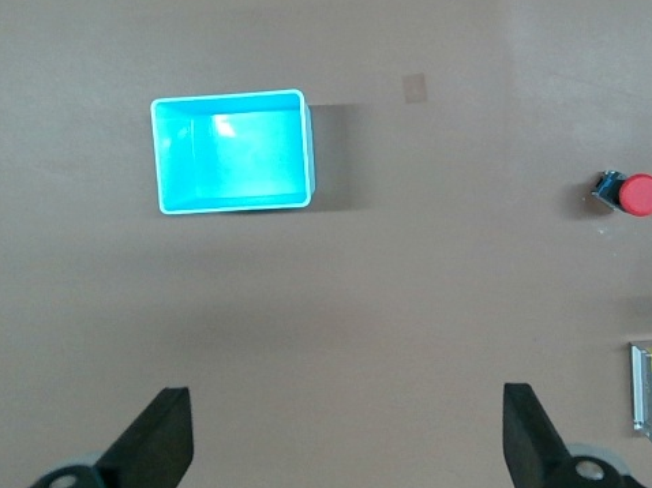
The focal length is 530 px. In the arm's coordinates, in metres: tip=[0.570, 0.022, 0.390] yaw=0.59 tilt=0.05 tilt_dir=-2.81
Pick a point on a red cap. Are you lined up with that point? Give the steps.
Red cap: at (641, 195)
Where the gripper would land: (392, 228)
Error right in the picture ~ 0.226 m
Error up in the picture ~ 0.037 m
Picture right, in the arm's axes = (cos(yaw), sin(yaw)) = (cos(0.59), sin(0.59)) = (0.831, 0.556)
Picture up, in the arm's axes = (-sin(yaw), cos(yaw)) = (-0.556, 0.831)
Move = error right * picture right + error up * picture up = 0.226 * (0.831, 0.556) + 0.037 * (-0.556, 0.831) = (0.167, 0.156) m
Goal = tip + move = (0.570, 0.022) + (0.167, 0.156) = (0.737, 0.178) m
Length of the move = sqrt(0.167**2 + 0.156**2) = 0.229 m
Lined up (within 0.02 m)? 0.229 >= 0.02, so no
